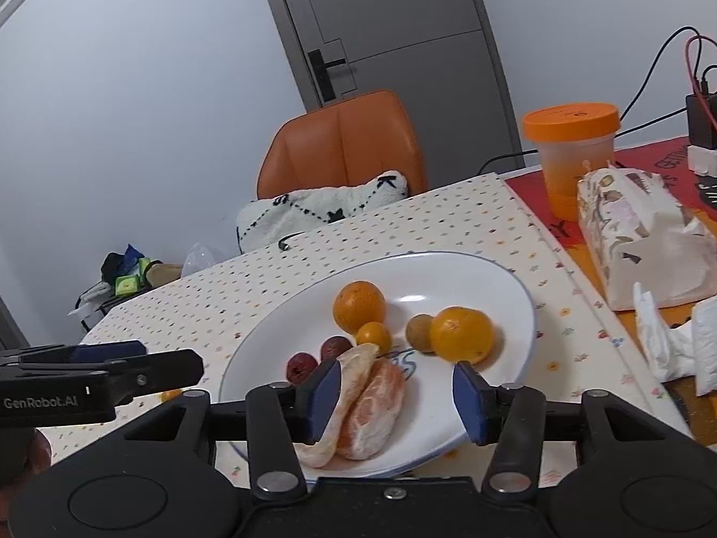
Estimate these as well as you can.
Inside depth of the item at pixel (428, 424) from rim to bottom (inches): 1.3 in
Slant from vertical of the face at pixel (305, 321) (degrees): 46°
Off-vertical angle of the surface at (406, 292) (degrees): 49°
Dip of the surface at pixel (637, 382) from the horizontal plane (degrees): 0°
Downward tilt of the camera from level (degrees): 24°
